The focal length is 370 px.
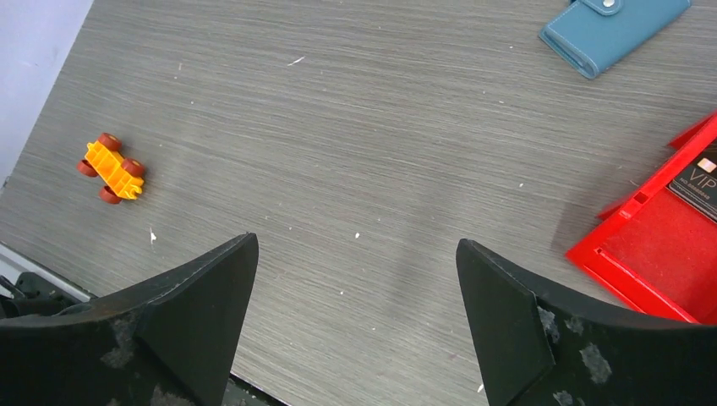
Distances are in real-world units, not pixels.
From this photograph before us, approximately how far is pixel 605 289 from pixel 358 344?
233 mm

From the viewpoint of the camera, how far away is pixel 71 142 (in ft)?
1.818

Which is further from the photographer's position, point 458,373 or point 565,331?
point 458,373

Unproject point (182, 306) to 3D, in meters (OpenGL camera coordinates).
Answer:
(-0.044, -0.025, -0.090)

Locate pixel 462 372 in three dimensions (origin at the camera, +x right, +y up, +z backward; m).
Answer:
(0.095, -0.156, -0.337)

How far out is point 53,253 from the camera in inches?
20.32

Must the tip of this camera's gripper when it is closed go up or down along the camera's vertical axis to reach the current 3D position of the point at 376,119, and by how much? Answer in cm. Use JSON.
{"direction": "up", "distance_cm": 11.3}

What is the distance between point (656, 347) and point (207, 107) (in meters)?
0.528

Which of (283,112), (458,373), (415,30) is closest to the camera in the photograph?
(458,373)

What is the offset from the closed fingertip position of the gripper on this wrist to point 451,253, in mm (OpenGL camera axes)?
(93, -32, -213)

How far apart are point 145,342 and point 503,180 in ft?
1.141

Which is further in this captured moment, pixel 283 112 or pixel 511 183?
pixel 283 112

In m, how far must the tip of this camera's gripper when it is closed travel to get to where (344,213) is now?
0.254

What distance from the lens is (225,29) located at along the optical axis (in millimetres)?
513

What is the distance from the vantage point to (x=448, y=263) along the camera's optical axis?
0.362 m

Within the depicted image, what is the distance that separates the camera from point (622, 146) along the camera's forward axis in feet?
1.113

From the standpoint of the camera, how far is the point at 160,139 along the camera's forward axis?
0.503 metres

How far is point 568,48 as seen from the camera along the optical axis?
0.354 metres

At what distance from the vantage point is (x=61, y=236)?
0.519 meters

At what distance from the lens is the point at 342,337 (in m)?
0.376

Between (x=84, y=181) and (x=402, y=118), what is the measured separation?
46.9 cm

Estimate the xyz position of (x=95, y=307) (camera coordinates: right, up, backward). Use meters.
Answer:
(-0.058, -0.023, -0.079)

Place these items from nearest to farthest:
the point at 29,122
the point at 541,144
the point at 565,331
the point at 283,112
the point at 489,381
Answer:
1. the point at 565,331
2. the point at 489,381
3. the point at 541,144
4. the point at 283,112
5. the point at 29,122

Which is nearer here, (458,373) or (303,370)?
(458,373)

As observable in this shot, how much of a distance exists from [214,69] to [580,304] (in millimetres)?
534

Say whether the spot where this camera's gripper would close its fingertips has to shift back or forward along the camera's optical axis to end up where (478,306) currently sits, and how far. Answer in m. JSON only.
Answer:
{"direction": "back", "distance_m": 0.027}

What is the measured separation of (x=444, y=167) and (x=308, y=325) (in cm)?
22.1
